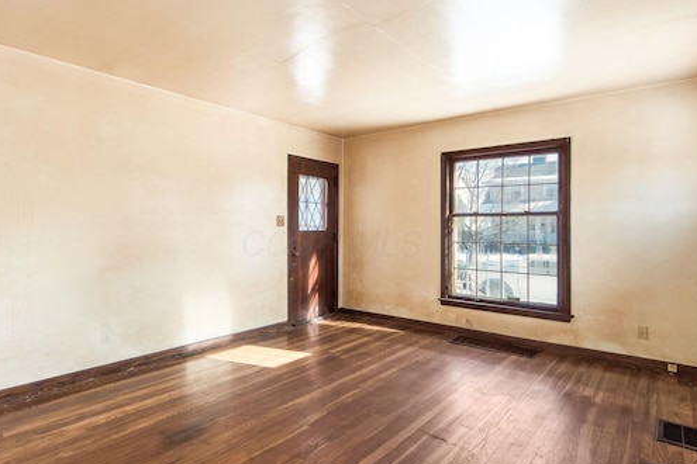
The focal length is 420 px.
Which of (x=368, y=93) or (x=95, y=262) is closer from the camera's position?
(x=95, y=262)

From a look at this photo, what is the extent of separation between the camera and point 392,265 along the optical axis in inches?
229

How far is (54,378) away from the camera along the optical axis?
10.6 feet

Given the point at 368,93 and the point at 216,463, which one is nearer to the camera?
the point at 216,463

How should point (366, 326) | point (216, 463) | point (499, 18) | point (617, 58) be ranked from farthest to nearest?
point (366, 326), point (617, 58), point (499, 18), point (216, 463)

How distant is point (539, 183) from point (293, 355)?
3290 mm

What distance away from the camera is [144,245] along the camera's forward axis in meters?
3.88

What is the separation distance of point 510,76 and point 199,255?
11.4ft

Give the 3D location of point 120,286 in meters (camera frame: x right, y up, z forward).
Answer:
(-2.08, -0.49, 3.69)

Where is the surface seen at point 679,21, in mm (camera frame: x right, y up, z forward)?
(2139, 1362, 2836)

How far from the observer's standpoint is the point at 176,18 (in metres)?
2.66

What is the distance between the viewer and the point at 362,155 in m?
6.14

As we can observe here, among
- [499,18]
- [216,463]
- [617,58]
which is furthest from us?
[617,58]

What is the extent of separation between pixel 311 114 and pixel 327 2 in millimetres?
2505

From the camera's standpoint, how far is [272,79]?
377 centimetres

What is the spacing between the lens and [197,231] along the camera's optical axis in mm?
4369

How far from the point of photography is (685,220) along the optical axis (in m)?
3.90

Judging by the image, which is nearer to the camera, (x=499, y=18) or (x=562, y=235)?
(x=499, y=18)

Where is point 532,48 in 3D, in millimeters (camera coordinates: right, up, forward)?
(1366, 1365, 3203)

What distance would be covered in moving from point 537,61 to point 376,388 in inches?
116

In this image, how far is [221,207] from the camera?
4.62m

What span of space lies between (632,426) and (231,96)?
4.32 meters

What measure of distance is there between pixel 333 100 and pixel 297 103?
397 mm
